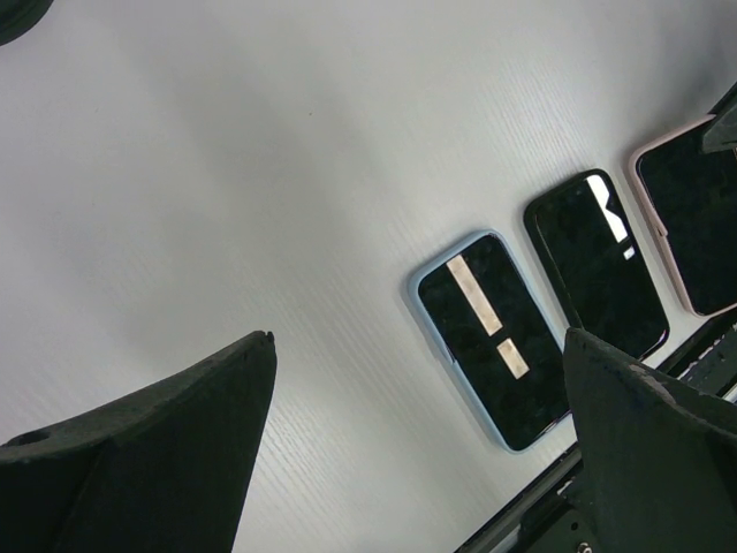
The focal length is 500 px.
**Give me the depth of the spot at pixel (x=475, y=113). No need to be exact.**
328 millimetres.

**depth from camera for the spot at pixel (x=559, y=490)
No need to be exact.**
360 millimetres.

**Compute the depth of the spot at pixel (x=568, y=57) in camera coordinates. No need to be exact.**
344 millimetres.

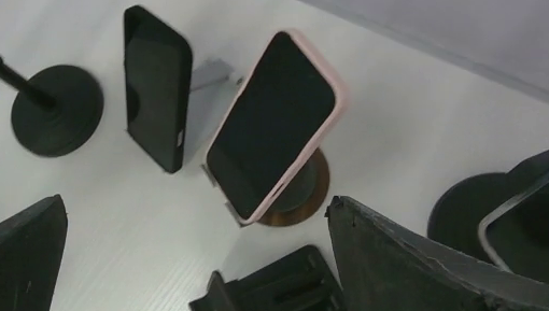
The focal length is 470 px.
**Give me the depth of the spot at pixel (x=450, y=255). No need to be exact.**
101 millimetres.

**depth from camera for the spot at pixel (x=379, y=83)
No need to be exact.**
467 millimetres.

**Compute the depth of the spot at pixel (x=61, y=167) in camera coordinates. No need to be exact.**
476 millimetres.

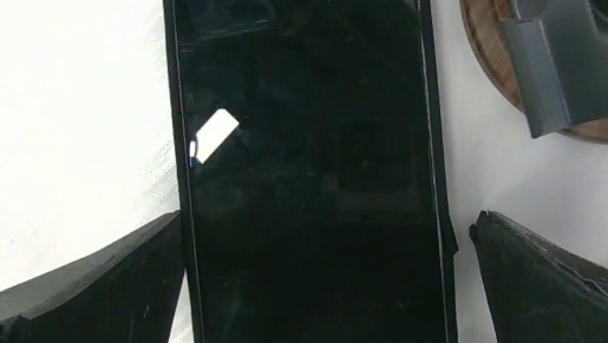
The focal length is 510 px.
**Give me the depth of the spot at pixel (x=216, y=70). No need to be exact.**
152 millimetres.

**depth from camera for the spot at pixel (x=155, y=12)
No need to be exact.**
158 millimetres.

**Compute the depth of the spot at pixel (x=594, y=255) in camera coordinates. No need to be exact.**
146 millimetres.

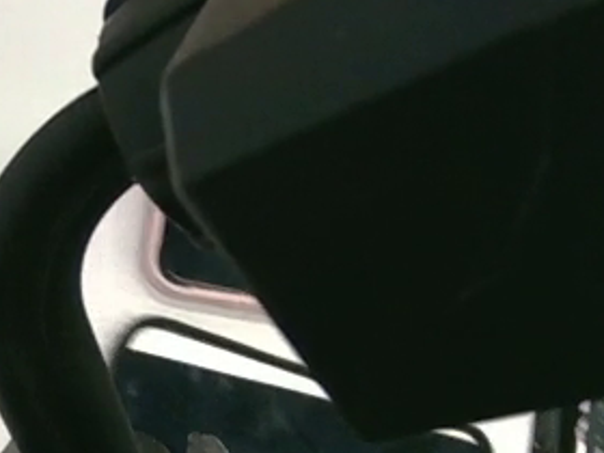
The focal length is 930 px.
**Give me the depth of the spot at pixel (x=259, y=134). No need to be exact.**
78 millimetres.

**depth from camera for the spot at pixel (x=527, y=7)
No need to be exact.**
74 millimetres.

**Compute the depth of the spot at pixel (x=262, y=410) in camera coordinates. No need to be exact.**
340 millimetres.

